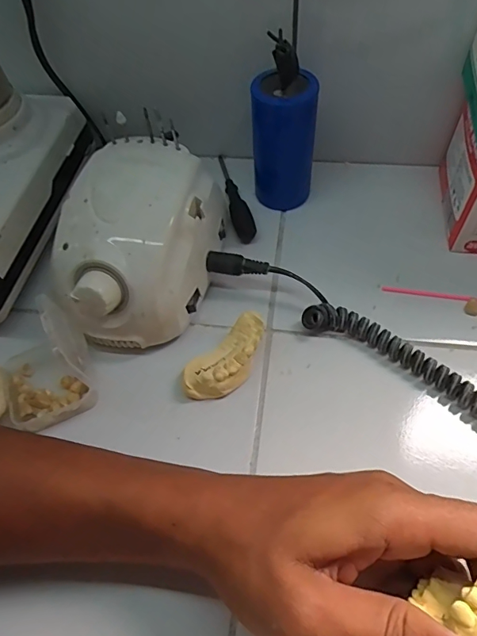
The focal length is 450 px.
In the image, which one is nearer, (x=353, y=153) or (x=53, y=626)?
(x=53, y=626)

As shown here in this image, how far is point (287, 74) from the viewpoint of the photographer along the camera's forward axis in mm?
316

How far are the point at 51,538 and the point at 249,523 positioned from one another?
100 mm

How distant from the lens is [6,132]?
33.4 cm

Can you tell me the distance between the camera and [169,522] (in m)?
0.209

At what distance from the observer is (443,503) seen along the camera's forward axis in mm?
189

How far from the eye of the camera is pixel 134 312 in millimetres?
297

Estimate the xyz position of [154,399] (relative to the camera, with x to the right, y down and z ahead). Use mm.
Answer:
(-57, 55, 305)

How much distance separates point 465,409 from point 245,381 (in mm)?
144

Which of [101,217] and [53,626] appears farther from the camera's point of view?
[101,217]

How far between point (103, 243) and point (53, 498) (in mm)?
153

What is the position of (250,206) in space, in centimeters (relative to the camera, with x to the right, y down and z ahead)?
(1.1, -9.6, 38.6)

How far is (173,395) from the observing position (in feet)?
1.007

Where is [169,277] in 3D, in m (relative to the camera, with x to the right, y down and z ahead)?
(-0.045, -0.027, 0.296)

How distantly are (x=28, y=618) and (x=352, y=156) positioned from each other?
44.1 centimetres

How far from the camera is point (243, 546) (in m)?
0.190

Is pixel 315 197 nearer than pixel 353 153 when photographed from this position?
Yes

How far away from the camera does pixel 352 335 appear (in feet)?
1.079

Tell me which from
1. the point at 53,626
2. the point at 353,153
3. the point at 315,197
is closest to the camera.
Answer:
the point at 53,626

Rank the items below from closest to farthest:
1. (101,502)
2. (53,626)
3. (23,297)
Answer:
(101,502)
(53,626)
(23,297)

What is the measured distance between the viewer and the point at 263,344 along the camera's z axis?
12.82 inches

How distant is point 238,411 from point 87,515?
11.9 cm

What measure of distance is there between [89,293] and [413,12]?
0.399m
